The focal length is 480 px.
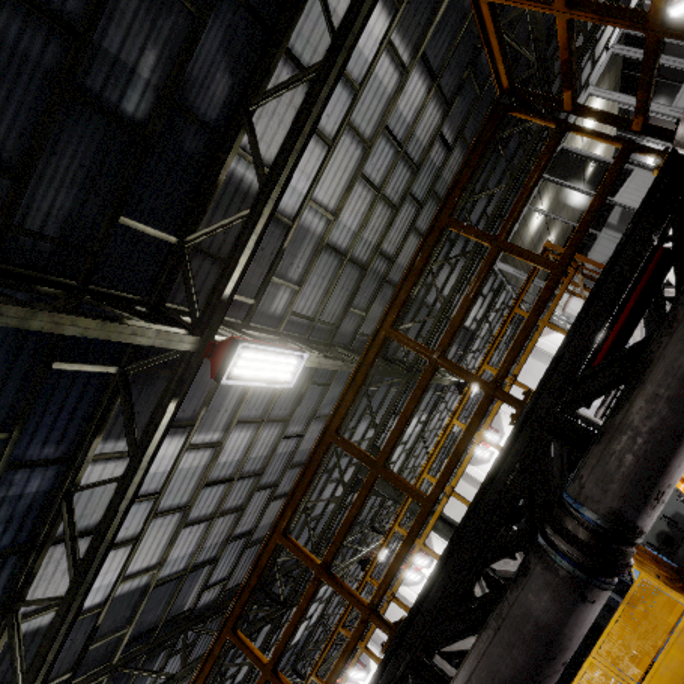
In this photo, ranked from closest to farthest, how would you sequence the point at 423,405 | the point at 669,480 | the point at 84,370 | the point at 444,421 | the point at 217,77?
the point at 669,480
the point at 217,77
the point at 84,370
the point at 423,405
the point at 444,421

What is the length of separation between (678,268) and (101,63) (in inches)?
214

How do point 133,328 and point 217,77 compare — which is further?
point 217,77

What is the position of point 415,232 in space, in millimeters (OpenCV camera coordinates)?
(1860, -2666, 11644)

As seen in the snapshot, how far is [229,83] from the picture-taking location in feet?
20.1

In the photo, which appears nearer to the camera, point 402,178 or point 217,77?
point 217,77

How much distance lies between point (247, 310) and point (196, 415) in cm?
204

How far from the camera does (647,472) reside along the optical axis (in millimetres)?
2435

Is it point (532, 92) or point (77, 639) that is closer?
point (532, 92)

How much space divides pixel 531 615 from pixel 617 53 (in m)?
12.2

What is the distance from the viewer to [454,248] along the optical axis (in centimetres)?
1402

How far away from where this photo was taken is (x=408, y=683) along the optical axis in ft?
11.4

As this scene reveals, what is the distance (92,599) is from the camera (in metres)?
8.80

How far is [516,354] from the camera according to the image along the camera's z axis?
3400 mm

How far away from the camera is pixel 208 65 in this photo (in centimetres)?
581

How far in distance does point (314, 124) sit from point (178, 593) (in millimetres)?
10031

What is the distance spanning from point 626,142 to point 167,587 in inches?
446

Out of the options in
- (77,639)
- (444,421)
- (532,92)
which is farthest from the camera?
(444,421)

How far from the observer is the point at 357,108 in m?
8.04

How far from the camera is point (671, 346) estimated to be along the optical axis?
2.49 m

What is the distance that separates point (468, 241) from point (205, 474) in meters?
9.87

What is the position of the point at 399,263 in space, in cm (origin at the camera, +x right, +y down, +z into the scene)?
(147, -191, 1175)

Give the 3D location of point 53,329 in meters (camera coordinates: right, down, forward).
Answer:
(-2.56, -0.10, 4.64)
